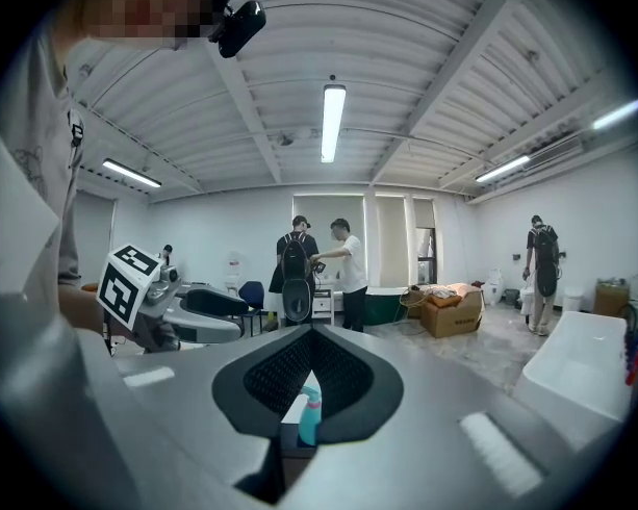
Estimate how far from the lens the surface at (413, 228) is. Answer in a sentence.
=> The camera is 3.19 m from the surface at (413, 228).
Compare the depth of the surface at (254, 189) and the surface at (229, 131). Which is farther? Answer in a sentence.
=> It's the surface at (254, 189).
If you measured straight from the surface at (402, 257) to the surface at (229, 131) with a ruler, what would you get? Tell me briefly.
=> Roughly 3.86 m in a straight line.
